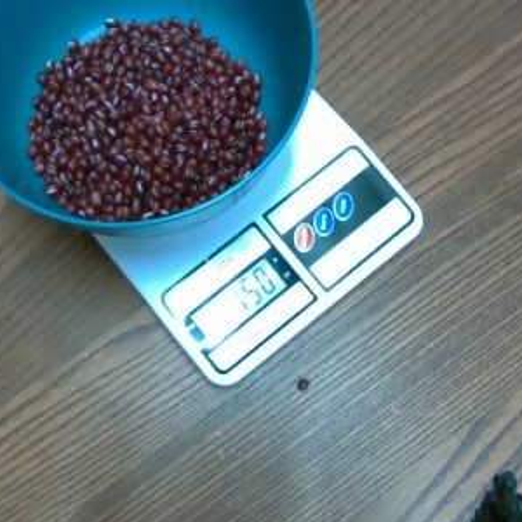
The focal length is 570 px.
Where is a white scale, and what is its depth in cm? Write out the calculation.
Pixel: (239, 279)
Edge pixels: (159, 315), (368, 148)
Size in pixels = sqrt((368 - 159)^2 + (315 - 148)^2) = 268 px
True size ≈ 15.0 cm
Depth = focal length * true size / size in pixels = 570 * 15.0 / 268 = 31.9 cm
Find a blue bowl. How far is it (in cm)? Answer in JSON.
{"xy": [11, 33], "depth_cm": 28.9}
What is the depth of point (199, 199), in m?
0.28
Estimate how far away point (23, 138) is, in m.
0.30
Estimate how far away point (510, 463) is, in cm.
29.9
